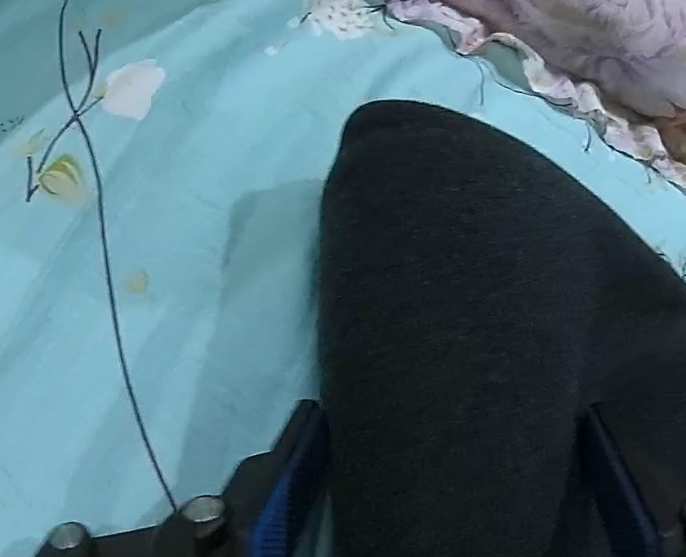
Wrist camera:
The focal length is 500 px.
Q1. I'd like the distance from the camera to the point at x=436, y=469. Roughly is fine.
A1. 86 mm

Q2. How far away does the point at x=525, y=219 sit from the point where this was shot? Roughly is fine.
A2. 113 mm

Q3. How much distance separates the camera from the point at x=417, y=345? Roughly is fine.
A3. 99 mm

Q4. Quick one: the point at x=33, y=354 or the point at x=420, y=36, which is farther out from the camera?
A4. the point at x=420, y=36

